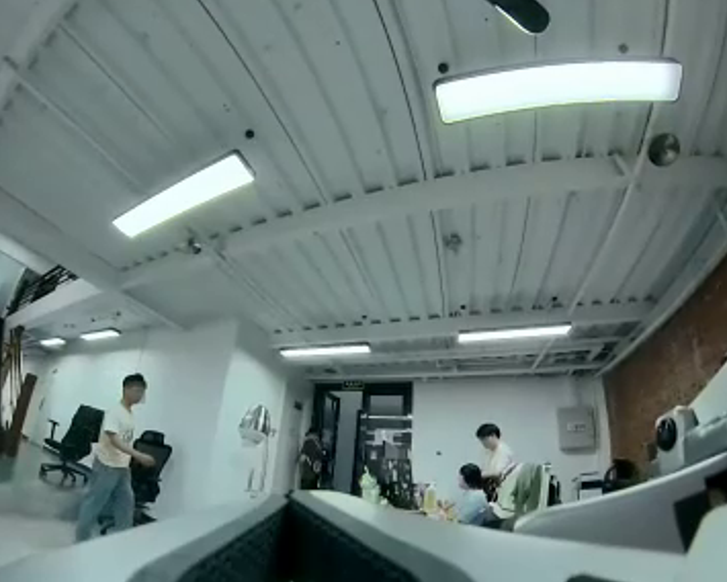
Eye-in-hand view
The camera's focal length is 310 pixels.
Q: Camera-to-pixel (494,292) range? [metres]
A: 3.55
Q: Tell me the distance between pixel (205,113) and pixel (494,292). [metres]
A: 3.26
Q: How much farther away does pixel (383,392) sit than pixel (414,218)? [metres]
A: 2.72
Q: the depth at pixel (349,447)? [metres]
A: 4.93
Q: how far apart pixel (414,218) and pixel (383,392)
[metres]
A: 3.62
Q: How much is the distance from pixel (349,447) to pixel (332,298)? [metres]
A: 2.89
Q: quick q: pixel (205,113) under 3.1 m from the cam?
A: Yes.
